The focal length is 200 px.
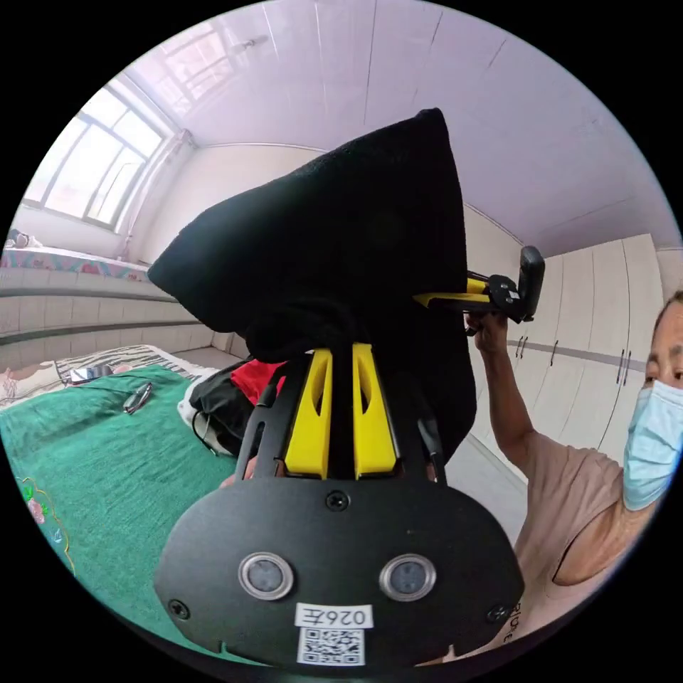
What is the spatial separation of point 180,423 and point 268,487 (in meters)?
0.558

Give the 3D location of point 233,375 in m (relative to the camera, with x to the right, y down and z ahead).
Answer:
(-0.280, 0.067, 0.458)

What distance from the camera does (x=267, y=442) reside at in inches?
2.63

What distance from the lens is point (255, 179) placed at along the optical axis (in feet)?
6.594

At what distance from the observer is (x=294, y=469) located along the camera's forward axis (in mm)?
61

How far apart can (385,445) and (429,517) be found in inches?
1.21

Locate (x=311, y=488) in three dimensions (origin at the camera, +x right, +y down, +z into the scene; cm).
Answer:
(-0.9, 4.0, 4.9)

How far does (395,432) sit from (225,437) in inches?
19.42

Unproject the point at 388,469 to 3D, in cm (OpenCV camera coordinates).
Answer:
(1.5, 4.2, 6.1)

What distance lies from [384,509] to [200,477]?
0.446 m

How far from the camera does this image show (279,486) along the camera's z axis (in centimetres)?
4.9

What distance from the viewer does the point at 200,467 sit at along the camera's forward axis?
12.38 inches

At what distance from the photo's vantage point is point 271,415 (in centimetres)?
7.7

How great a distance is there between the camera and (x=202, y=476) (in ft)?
0.971

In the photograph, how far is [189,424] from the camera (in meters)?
0.409

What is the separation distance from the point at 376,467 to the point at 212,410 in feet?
1.570

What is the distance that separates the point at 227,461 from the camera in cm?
37.1

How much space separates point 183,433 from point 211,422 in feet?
0.270
